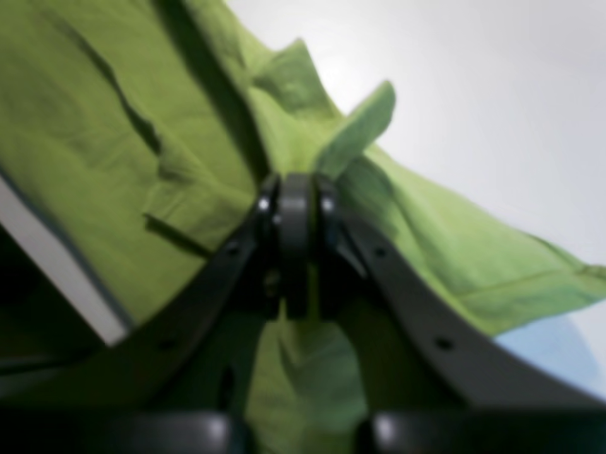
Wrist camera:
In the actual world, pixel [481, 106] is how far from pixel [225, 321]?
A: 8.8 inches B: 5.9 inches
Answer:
A
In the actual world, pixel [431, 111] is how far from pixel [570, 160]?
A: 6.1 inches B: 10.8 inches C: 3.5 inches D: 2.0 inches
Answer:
C
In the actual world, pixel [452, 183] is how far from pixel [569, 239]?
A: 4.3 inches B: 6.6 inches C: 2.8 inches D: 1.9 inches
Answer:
C
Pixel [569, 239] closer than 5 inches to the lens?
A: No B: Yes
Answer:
A
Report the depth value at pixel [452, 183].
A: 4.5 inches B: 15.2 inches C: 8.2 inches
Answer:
C
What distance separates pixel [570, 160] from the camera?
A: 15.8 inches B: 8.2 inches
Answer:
B
